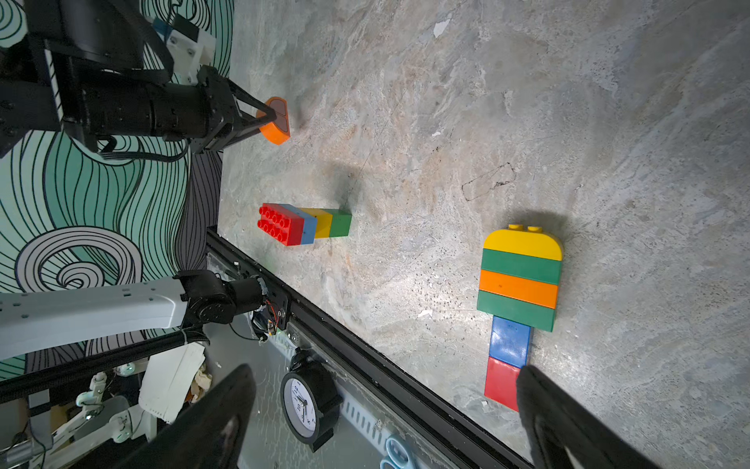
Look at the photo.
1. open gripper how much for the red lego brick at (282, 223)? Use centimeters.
3.5 centimeters
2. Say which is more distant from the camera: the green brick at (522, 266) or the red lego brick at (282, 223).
the red lego brick
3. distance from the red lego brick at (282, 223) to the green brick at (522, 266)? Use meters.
0.252 meters
